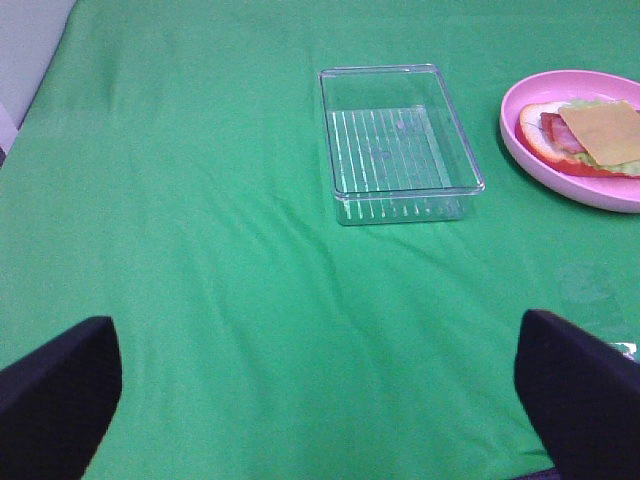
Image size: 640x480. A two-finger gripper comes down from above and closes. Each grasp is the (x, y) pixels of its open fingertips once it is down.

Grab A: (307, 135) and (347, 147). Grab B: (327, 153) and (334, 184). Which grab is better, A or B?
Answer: A

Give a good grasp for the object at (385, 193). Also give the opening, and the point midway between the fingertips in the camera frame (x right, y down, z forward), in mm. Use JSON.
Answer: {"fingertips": [[423, 139], [472, 135]], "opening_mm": 53, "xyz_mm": [136, -85, 518]}

